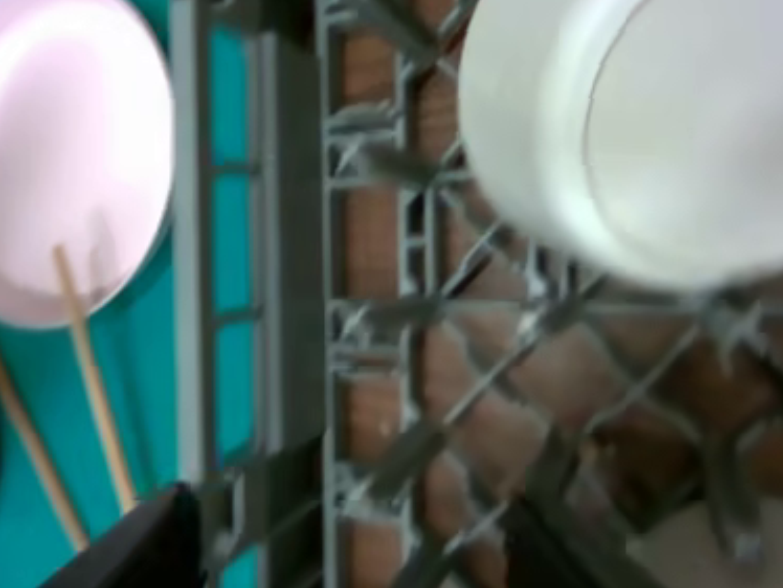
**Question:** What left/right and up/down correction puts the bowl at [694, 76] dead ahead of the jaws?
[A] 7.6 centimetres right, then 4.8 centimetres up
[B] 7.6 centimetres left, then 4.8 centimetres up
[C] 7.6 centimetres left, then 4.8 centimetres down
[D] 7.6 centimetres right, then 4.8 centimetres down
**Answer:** [A] 7.6 centimetres right, then 4.8 centimetres up

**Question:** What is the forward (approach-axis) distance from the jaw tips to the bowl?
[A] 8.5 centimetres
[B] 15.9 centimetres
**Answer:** [A] 8.5 centimetres

